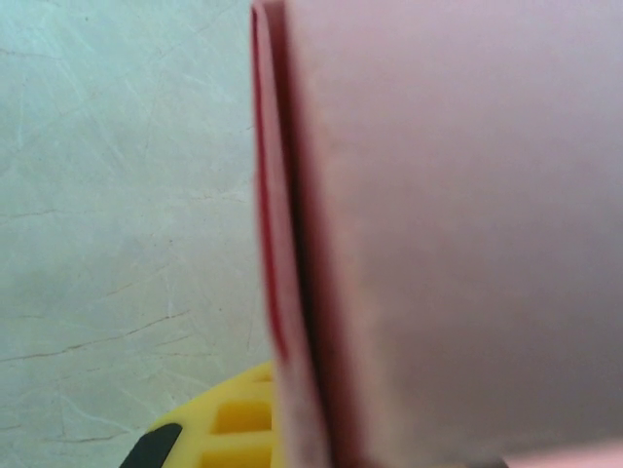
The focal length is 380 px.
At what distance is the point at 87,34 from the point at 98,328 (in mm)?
81

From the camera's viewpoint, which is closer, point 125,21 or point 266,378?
point 266,378

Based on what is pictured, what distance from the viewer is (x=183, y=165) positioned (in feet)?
0.373

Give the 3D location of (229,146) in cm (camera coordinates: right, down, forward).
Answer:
(-2.4, -2.8, 12.1)

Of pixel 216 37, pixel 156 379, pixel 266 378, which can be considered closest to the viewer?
pixel 266 378

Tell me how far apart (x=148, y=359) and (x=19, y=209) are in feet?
0.162

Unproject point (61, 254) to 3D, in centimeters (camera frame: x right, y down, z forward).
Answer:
(-6.2, 0.5, 9.6)

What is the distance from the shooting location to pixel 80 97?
0.103m

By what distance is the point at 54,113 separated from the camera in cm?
9.9

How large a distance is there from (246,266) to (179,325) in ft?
0.085

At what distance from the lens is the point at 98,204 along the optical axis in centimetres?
10.1

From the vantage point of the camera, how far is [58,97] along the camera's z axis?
0.329ft

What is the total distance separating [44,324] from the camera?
0.092 metres

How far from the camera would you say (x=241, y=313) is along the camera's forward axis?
11.6 centimetres

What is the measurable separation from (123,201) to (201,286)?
0.032 metres

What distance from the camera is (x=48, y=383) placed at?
3.58 inches

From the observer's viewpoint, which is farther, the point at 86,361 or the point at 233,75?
the point at 233,75

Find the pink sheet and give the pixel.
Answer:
[438,235]
